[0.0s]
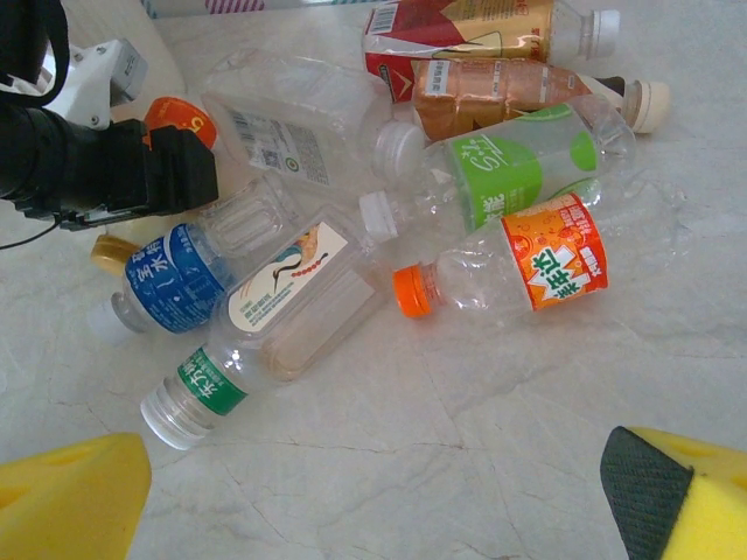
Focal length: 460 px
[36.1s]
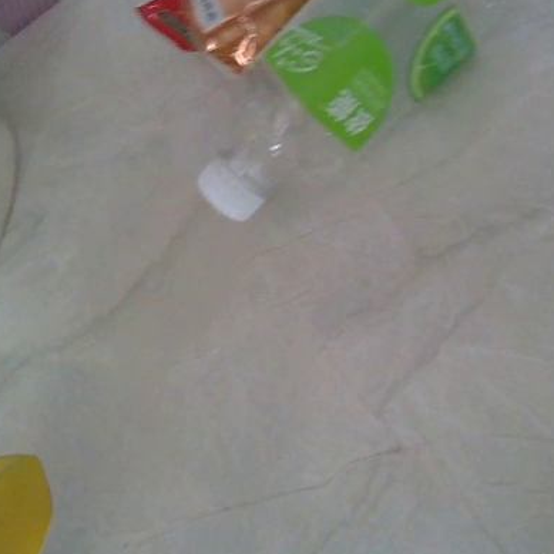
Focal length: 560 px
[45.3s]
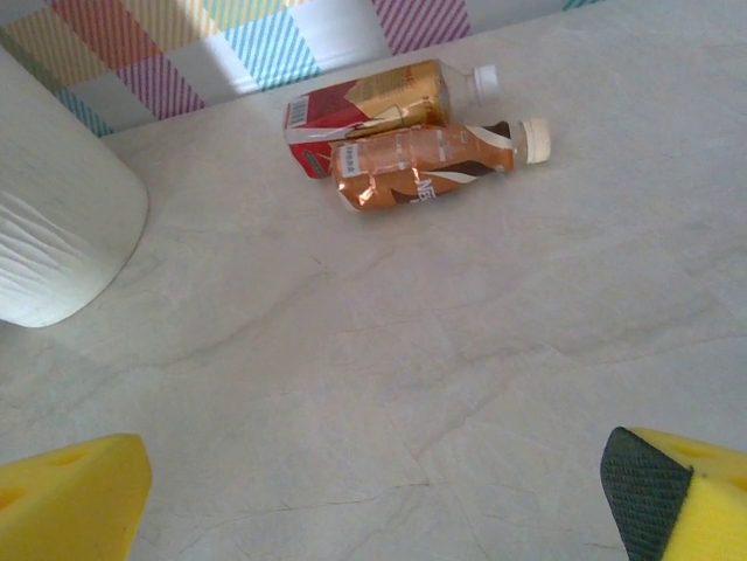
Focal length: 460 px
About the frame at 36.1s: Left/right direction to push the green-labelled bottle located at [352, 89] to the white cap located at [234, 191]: left.
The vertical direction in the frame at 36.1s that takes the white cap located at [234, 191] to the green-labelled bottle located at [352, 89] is up.
